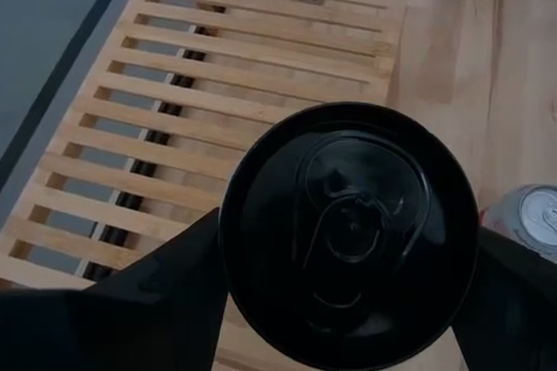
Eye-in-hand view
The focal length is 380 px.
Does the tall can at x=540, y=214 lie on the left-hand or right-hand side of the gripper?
Right.
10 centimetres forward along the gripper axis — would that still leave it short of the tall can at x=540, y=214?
Yes.
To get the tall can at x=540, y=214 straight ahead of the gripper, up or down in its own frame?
Down.
